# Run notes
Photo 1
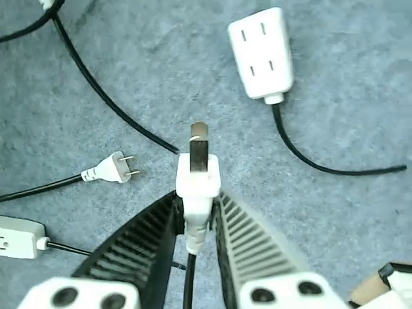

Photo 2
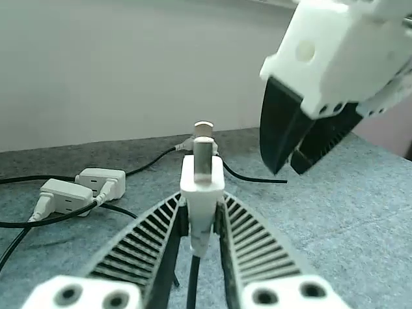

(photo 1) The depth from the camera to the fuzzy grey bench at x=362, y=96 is 19.8 centimeters.
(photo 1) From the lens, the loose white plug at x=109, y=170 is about 22.5 centimeters away.
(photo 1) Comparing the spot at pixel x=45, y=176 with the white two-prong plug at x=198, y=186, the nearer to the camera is the white two-prong plug at x=198, y=186.
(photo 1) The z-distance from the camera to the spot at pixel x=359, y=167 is 21.7 centimeters.
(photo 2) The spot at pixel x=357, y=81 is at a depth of 13.1 centimeters.
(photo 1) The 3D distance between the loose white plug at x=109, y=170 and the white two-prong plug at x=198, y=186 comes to 13.7 centimeters.
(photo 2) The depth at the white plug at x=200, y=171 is 10.8 centimeters.
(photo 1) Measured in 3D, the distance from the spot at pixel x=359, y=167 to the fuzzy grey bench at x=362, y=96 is 5.2 centimeters.
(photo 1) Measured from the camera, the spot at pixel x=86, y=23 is 19.8 centimeters away.
